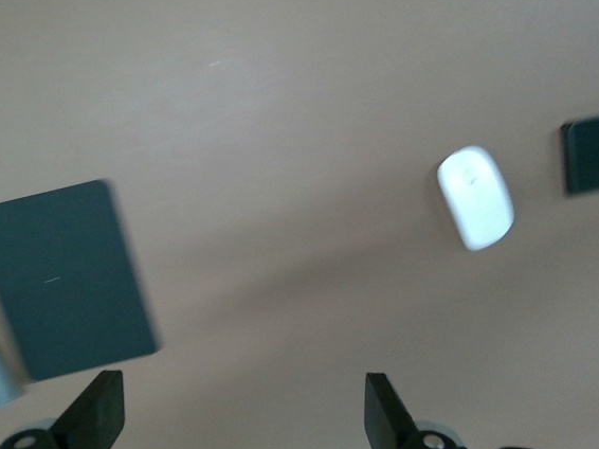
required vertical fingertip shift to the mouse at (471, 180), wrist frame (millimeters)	88 up
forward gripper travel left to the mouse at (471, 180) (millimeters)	291
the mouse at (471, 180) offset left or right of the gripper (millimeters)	229 to the right
